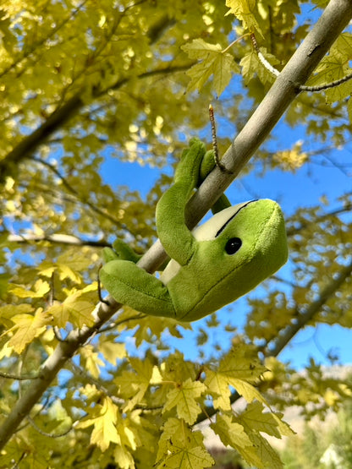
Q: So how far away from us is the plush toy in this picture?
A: approximately 418 mm
